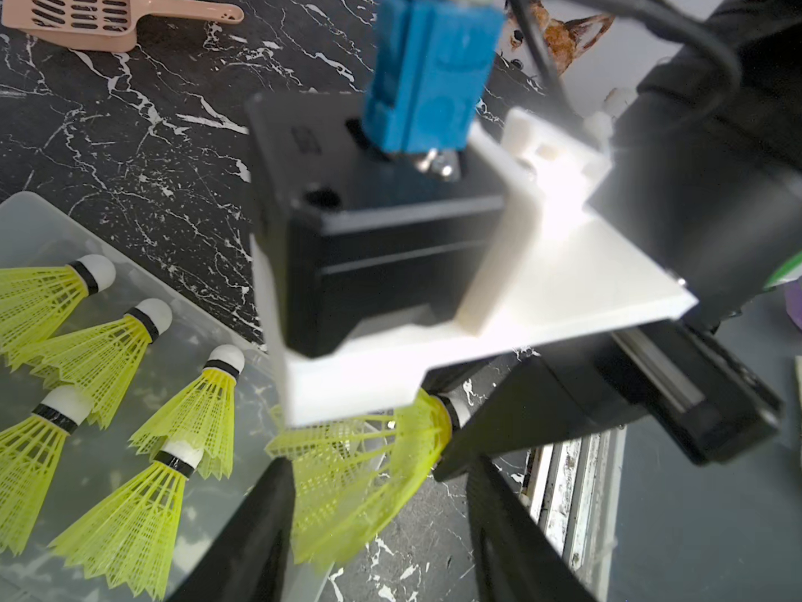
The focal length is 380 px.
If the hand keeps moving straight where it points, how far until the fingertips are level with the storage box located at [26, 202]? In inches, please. The storage box located at [26, 202] is 6.6 inches ahead.
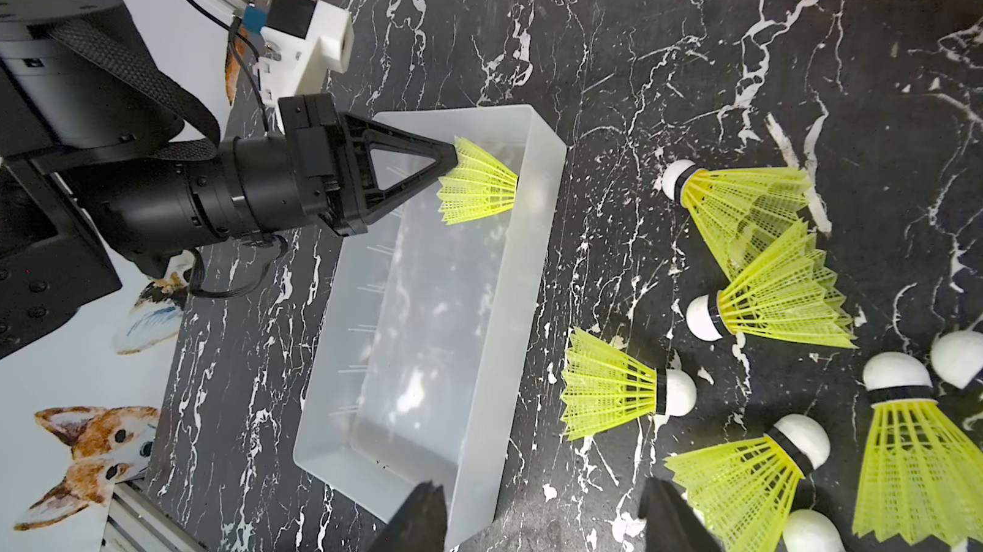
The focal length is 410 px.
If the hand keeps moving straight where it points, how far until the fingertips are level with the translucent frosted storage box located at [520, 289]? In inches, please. The translucent frosted storage box located at [520, 289] is 8.0 inches ahead.
